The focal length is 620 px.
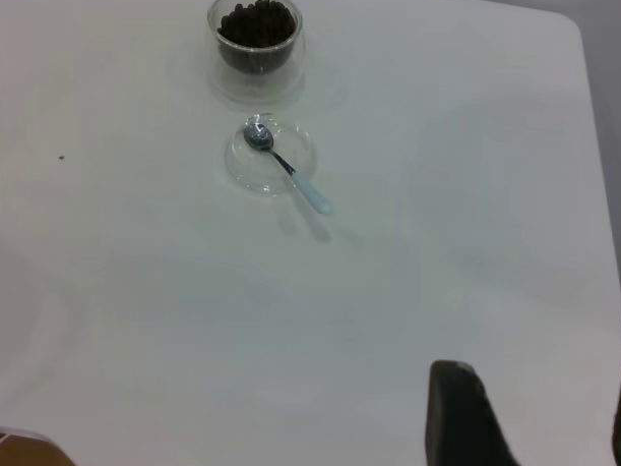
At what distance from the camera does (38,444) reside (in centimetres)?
42.8

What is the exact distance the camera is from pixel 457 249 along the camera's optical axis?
543 mm

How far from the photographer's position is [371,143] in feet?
1.958

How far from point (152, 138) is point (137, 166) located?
0.111ft

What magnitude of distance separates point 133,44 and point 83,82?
0.070 m

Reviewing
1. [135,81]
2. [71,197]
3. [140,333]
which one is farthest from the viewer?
[135,81]

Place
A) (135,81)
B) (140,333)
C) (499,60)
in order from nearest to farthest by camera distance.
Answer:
(140,333) < (135,81) < (499,60)

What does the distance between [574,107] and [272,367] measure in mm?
421

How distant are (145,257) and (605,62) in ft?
1.948

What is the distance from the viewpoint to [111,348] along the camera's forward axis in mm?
466

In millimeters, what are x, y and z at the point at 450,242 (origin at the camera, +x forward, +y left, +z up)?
(546, -123, -9)

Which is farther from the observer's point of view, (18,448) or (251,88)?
(251,88)

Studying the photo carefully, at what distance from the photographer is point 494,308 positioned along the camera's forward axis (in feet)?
1.692

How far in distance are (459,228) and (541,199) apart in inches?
3.49

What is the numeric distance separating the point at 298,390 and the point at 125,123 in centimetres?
29.8

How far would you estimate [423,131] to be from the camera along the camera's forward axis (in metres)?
0.612

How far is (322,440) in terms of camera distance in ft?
1.465

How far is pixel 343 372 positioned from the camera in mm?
474

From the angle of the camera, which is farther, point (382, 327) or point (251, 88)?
point (251, 88)

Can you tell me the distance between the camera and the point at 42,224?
20.28 inches

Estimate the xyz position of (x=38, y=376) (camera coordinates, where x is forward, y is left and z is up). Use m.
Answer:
(0.450, 0.197, -0.104)

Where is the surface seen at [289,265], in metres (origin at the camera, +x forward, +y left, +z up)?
(0.519, 0.018, -0.027)
